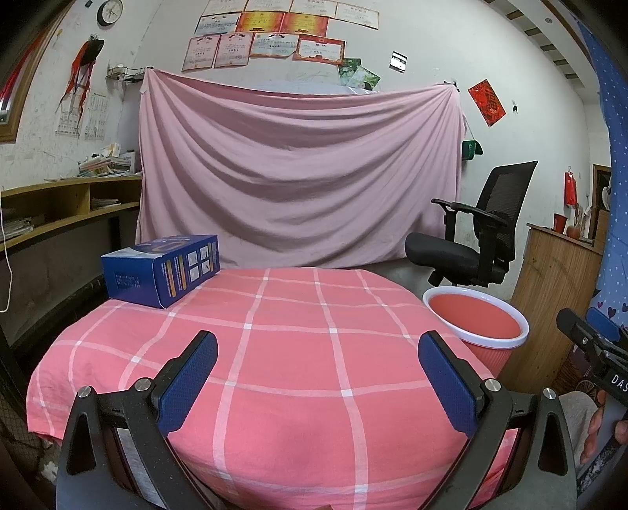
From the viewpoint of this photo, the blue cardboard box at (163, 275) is 281 mm away.
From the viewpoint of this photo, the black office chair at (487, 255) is 687 mm away.
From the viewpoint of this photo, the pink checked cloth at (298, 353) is 247 mm away.
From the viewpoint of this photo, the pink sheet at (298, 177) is 1125 mm away.
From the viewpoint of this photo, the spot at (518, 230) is 1433 mm away.
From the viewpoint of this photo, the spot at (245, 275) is 470 mm away.
